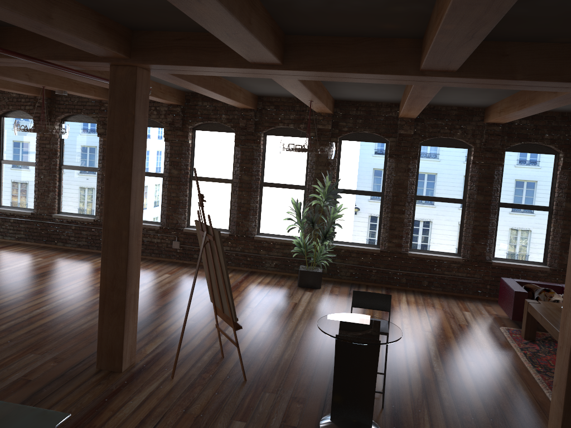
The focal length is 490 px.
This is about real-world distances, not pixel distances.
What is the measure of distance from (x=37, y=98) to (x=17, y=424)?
8.51 meters

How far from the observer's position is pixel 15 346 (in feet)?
17.9

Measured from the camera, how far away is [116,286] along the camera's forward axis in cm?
497

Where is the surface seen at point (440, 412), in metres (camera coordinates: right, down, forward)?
(1.48, 2.11, 4.71)

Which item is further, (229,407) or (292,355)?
(292,355)

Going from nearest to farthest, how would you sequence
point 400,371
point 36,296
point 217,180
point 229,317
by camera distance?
1. point 229,317
2. point 400,371
3. point 36,296
4. point 217,180

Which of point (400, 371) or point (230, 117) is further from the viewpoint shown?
point (230, 117)

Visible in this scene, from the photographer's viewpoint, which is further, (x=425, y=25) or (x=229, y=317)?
(x=229, y=317)

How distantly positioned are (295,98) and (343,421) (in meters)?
6.26

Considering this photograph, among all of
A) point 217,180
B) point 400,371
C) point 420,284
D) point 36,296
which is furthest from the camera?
point 217,180

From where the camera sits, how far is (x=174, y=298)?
298 inches

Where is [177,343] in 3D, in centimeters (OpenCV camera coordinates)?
(-129, 181, 589)

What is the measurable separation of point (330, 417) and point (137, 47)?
149 inches

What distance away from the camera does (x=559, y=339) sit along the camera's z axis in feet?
14.6

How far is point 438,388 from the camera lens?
5.21 m

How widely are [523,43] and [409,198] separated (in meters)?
5.25

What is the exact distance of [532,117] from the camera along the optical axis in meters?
8.53

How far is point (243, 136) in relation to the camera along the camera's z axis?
374 inches

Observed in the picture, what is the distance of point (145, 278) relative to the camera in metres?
8.55

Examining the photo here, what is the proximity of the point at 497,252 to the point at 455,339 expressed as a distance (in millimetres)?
2865

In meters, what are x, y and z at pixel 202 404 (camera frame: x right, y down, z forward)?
(-0.76, 1.96, 4.53)

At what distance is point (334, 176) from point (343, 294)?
2.22 meters

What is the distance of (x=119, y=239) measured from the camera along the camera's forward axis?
4930 mm
